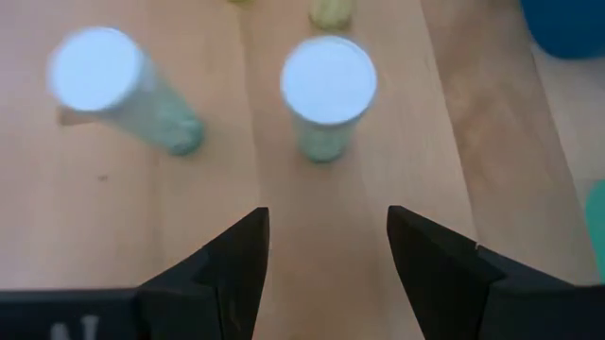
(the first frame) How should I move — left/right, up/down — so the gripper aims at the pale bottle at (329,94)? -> 0.3 cm left, 4.6 cm up
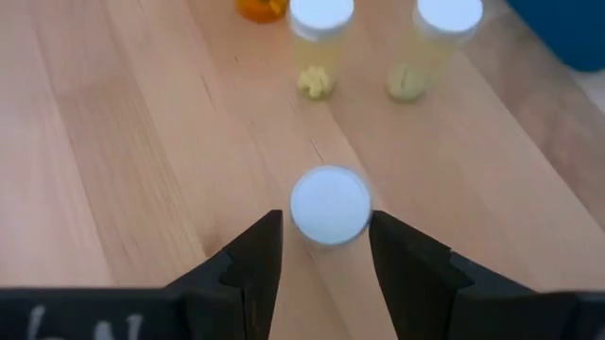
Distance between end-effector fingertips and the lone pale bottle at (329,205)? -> ~1.1 cm
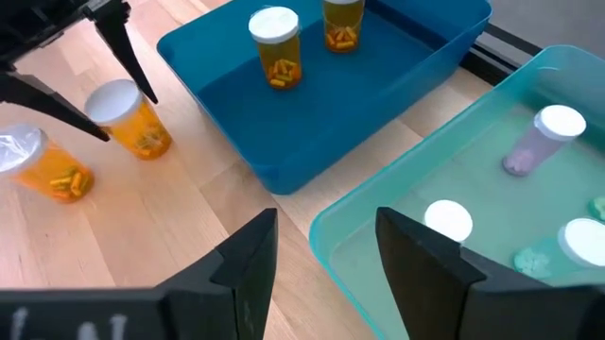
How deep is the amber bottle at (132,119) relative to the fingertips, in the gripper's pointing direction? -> ~16.0 cm
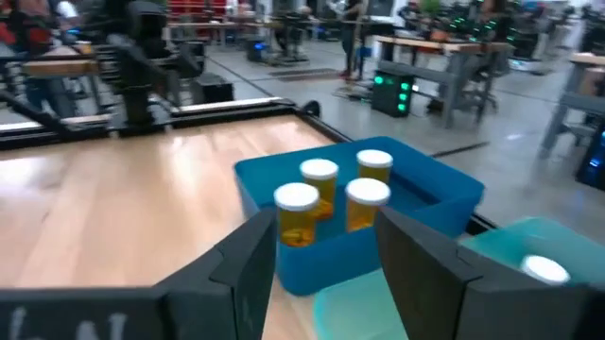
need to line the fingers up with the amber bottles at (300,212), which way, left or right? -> Left
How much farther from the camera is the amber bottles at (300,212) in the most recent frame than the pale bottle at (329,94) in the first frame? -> 23.0 cm
